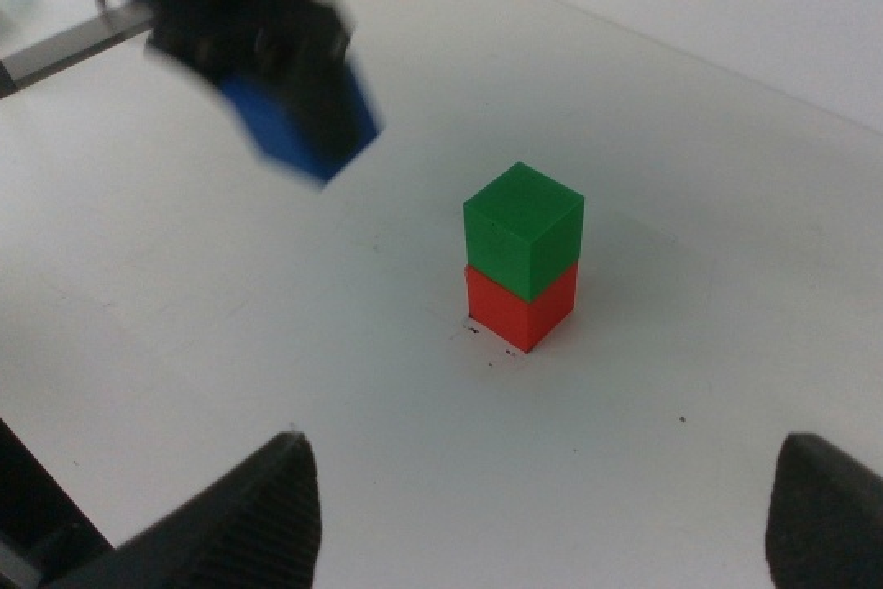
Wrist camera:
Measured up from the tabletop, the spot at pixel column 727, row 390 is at 0.00 m.
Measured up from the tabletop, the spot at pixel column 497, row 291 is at 0.04 m.
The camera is 0.38 m above the tabletop.
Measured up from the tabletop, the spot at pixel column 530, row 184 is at 0.10 m.
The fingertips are 0.27 m off the tabletop.
